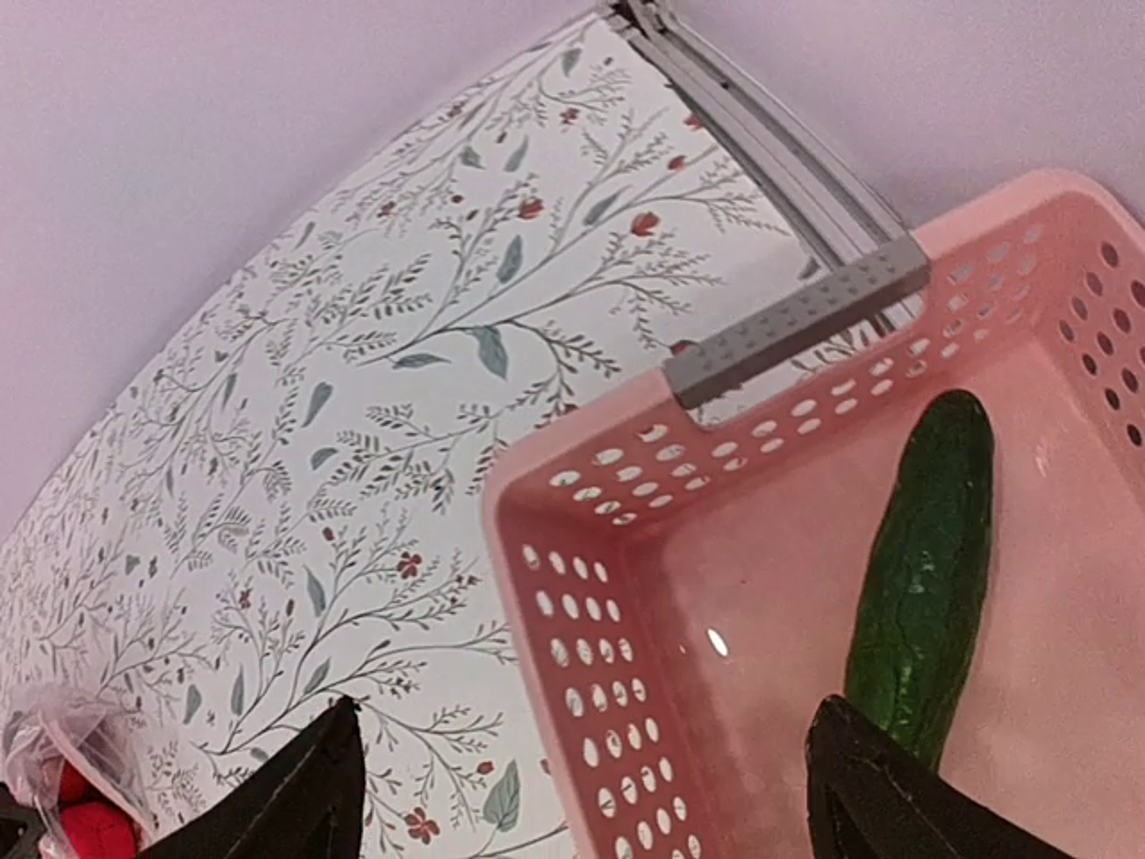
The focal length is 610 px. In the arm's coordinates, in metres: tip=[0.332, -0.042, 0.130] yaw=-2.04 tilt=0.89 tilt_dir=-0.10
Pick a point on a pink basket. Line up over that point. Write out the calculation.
Pink basket: at (591, 646)
Going straight down, the gripper lands at: (729, 686)
Offset right in the image ≈ -0.033 m
Offset up in the image ≈ 0.017 m
Image right, in the arm's axes = (cos(yaw), sin(yaw)) = (cos(-2.04), sin(-2.04)) = (-0.452, -0.892)
Image up, in the arm's axes = (-sin(yaw), cos(yaw)) = (0.892, -0.452)
Move = offset right × image right + offset up × image up = -0.033 × (-0.452, -0.892) + 0.017 × (0.892, -0.452) = (0.030, 0.022) m
Target = tip + move = (0.332, -0.042) + (0.030, 0.022) = (0.362, -0.020) m
Distance to move = √(0.030² + 0.022²) = 0.037 m
Lined up already (within 0.02 m)? 0.037 ≥ 0.02, so no
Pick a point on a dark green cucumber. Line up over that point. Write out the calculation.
Dark green cucumber: at (922, 573)
Going straight down, the gripper lands at: (729, 686)
Offset right in the image ≈ 0.066 m
Offset up in the image ≈ 0.028 m
Image right, in the arm's axes = (cos(yaw), sin(yaw)) = (cos(-2.04), sin(-2.04)) = (-0.452, -0.892)
Image up, in the arm's axes = (-sin(yaw), cos(yaw)) = (0.892, -0.452)
Move = offset right × image right + offset up × image up = 0.066 × (-0.452, -0.892) + 0.028 × (0.892, -0.452) = (-0.005, -0.072) m
Target = tip + move = (0.332, -0.042) + (-0.005, -0.072) = (0.327, -0.114) m
Distance to move = √((-0.005)² + (-0.072)²) = 0.072 m
Lined up already (within 0.02 m)? 0.072 ≥ 0.02, so no
